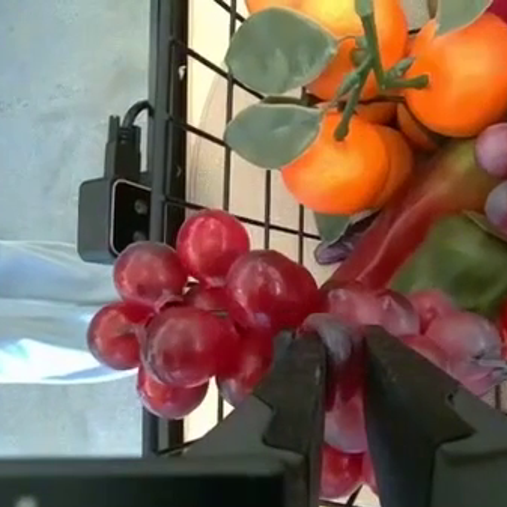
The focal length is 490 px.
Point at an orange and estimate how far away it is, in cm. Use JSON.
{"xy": [336, 175], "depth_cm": 18.1}
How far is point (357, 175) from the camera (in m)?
0.183
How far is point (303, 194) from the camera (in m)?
0.189
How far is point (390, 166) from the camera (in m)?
0.191
